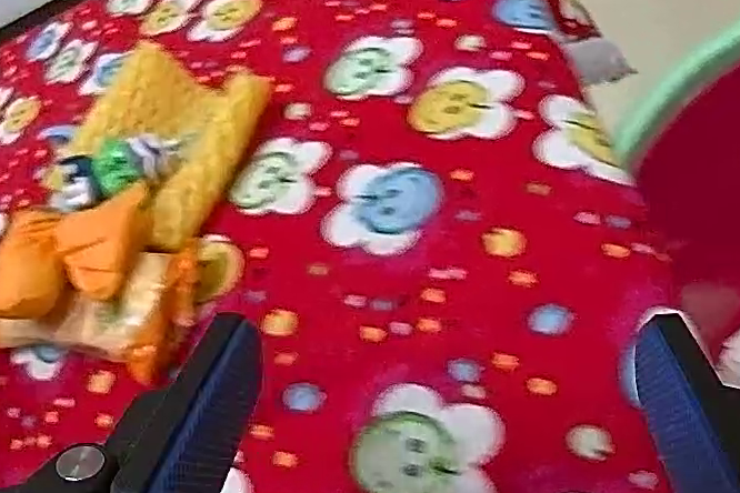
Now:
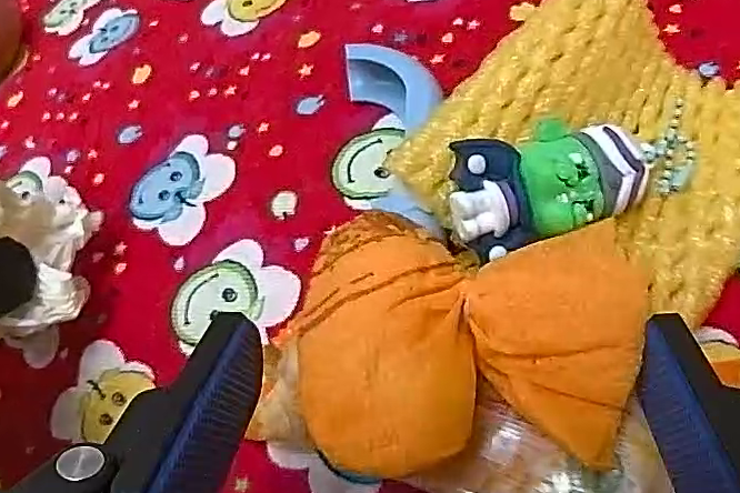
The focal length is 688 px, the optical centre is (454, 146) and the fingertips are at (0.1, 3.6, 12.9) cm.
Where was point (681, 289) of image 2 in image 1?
[172, 212]
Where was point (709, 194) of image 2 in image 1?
[192, 159]
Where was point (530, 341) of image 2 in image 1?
[69, 244]
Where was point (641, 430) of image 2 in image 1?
[135, 284]
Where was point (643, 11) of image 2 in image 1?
[173, 63]
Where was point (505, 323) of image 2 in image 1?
[63, 238]
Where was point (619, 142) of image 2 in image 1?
[144, 141]
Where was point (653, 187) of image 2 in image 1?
[173, 163]
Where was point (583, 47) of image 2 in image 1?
[132, 94]
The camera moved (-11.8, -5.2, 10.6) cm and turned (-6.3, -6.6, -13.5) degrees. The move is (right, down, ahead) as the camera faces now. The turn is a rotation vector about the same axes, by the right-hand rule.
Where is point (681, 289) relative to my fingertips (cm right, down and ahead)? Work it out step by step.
Same point in image 1: (172, 212)
Lens distortion: too large to triangulate
Estimated depth ≈ 13.2 cm
Right of the camera ≈ 4.6 cm
Down from the camera ≈ 2.9 cm
Offset = (right, down, depth) - fingertips = (4.6, 2.9, 13.2) - (0.1, 3.6, 12.9) = (4.5, -0.7, 0.3) cm
Between the fingers? maybe
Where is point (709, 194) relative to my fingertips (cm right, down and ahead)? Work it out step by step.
Same point in image 1: (192, 159)
Lens distortion: too large to triangulate
Estimated depth ≈ 14.2 cm
Right of the camera ≈ 5.5 cm
Down from the camera ≈ 1.1 cm
Offset = (right, down, depth) - fingertips = (5.5, 1.1, 14.2) - (0.1, 3.6, 12.9) = (5.4, -2.5, 1.3) cm
Between the fingers? no
